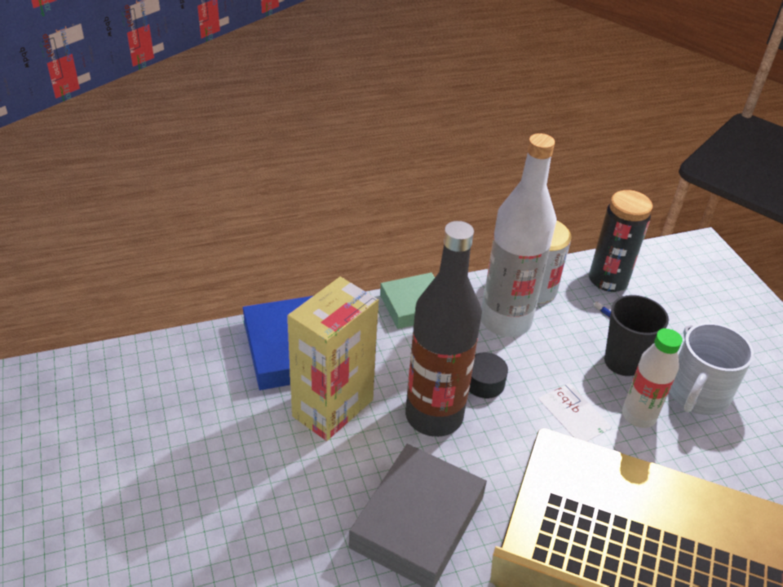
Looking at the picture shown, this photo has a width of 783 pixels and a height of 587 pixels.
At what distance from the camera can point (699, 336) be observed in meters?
1.120

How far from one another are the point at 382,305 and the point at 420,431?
23.5 cm

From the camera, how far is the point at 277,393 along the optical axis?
1095 mm

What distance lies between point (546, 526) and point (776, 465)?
12.70 inches

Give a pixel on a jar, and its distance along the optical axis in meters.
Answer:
(620, 240), 1.201 meters

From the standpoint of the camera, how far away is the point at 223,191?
9.224 feet

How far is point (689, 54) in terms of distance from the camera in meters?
3.726

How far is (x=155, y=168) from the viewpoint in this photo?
9.472 ft

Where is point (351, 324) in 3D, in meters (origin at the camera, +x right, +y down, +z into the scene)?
(-0.045, 0.035, 0.949)

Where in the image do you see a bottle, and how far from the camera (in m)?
[652,380], 1.025 m

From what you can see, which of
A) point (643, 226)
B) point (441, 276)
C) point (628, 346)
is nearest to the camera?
point (441, 276)

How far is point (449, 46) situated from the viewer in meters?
3.666

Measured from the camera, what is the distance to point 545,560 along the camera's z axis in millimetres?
924

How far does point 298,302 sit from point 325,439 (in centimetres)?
22.1

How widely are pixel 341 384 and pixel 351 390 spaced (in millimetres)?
34

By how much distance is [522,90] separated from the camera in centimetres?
341.5

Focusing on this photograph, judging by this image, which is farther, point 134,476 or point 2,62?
point 2,62

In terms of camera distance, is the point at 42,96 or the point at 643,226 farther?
the point at 42,96

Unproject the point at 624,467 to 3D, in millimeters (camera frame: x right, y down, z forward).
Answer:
(283, 211, 1022)
